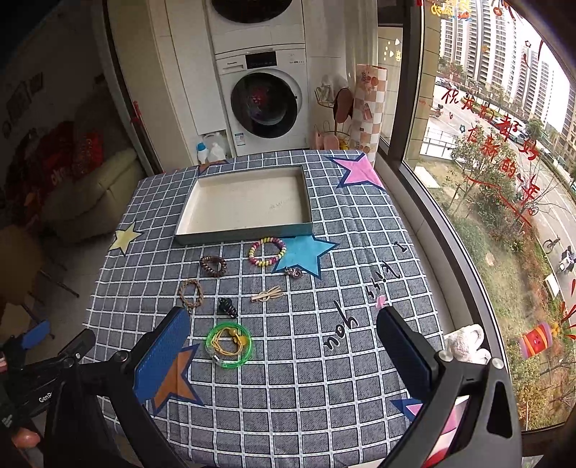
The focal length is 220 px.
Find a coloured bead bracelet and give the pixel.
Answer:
(267, 251)

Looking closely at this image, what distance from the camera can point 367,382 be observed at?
26.6cm

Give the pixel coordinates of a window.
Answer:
(486,144)

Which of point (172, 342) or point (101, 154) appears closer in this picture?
point (172, 342)

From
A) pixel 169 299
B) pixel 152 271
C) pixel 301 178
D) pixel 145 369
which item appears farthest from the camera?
pixel 301 178

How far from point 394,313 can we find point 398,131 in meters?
1.37

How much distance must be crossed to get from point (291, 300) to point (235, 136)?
4.911 feet

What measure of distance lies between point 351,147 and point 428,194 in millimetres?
529

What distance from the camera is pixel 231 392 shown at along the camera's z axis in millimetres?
272

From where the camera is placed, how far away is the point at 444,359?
0.199 feet

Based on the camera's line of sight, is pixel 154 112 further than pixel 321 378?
Yes

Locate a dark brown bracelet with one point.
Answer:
[213,265]

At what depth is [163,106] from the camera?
0.96 meters

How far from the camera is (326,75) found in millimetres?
1087

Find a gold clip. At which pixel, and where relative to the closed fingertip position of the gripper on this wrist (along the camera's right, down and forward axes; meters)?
(267,296), offset (-0.025, 0.049, 0.238)

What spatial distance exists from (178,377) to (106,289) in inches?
11.47

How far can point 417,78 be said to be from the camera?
2.465 feet

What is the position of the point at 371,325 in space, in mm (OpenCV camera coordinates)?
(143, 127, 318)

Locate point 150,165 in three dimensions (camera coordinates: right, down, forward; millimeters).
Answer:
(-911, -558, 1265)

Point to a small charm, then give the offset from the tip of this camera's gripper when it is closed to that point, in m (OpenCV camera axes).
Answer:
(293,272), offset (0.020, 0.010, 0.258)

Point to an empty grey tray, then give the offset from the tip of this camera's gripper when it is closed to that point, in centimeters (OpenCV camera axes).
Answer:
[245,236], offset (-7.3, -5.5, 30.5)

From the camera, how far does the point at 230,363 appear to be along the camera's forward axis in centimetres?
30.1

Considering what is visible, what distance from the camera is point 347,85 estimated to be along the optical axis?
3.623 feet
